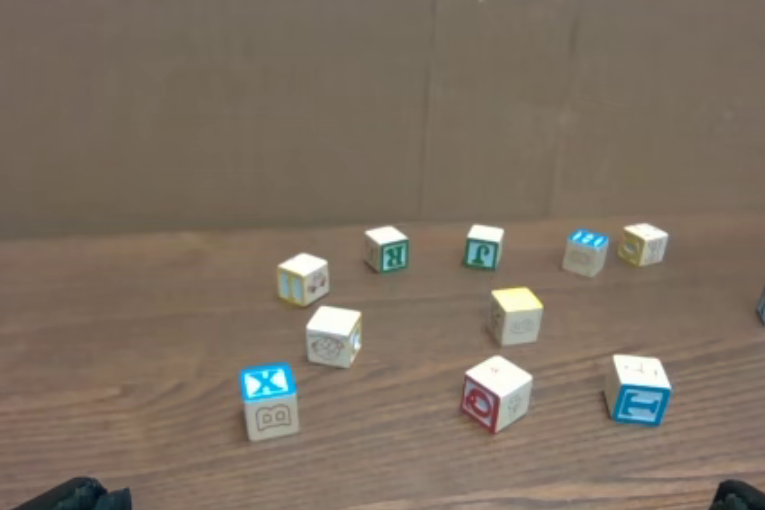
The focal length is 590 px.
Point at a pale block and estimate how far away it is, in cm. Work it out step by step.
Position in the image: (333, 325)
Endpoints: (333, 307), (333, 364)
Apparent size = 364 − 307 = 57 px
Real size ≈ 4.0 cm
Distance = focal length × real size / apparent size = 590 × 4.0 / 57 = 41.4 cm
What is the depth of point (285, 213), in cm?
61.7
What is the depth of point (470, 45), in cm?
55.8
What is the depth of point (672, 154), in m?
0.647
